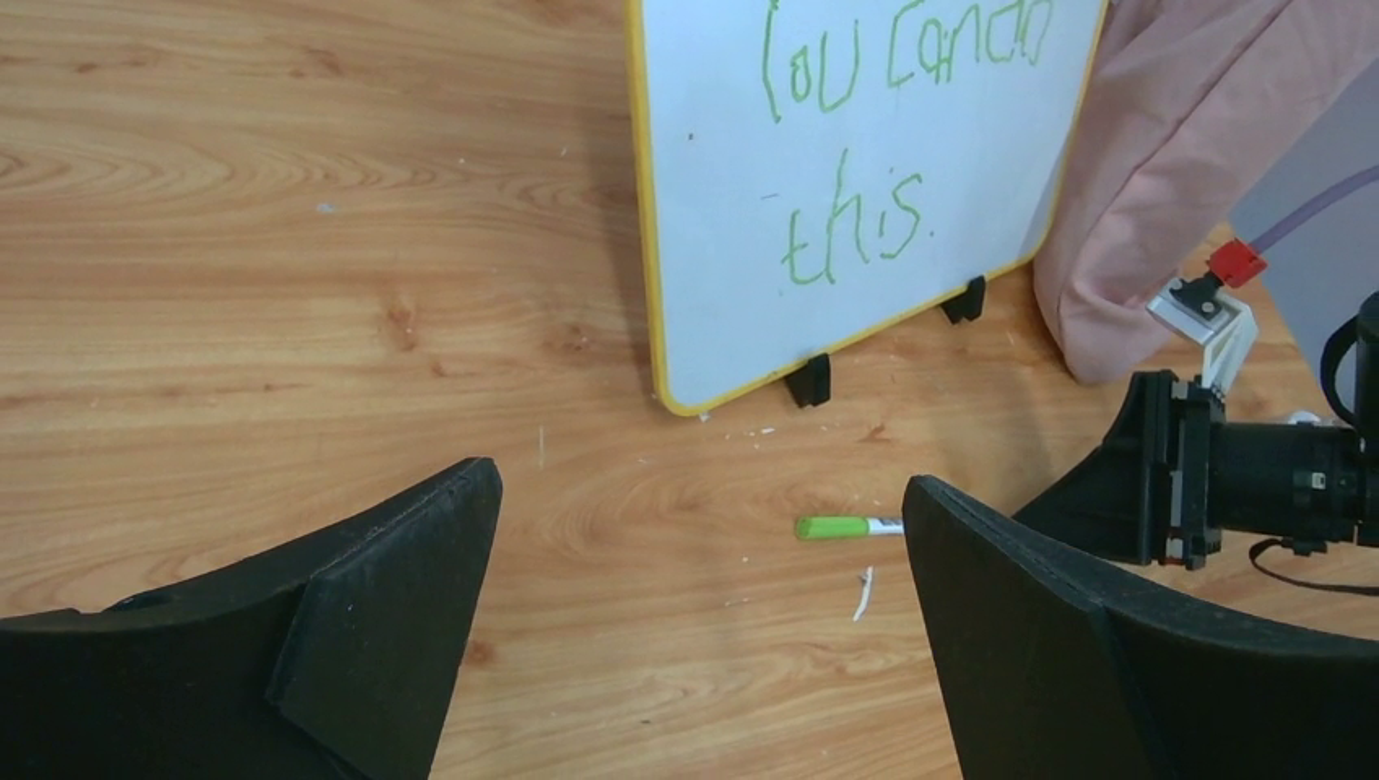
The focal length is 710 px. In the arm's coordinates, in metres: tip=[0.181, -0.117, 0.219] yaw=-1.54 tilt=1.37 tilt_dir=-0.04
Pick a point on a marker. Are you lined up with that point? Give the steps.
Marker: pixel (817, 528)
Spot straight below the gripper: (547, 634)
Error right in the picture ≈ 0.138 m
Error up in the picture ≈ 0.065 m
Picture right, in the arm's axes = (cos(yaw), sin(yaw)) = (cos(-1.54), sin(-1.54)) = (0.031, -1.000)
Picture up, in the arm's axes = (-sin(yaw), cos(yaw)) = (1.000, 0.031)
Move = error right * picture right + error up * picture up = 0.138 * (0.031, -1.000) + 0.065 * (1.000, 0.031) = (0.069, -0.136) m
New position = tip + move = (0.181, -0.117) + (0.069, -0.136) = (0.250, -0.253) m
Length of the move = sqrt(0.069^2 + (-0.136)^2) = 0.153 m
Lined up (within 0.02 m)? 0.153 >= 0.02, so no
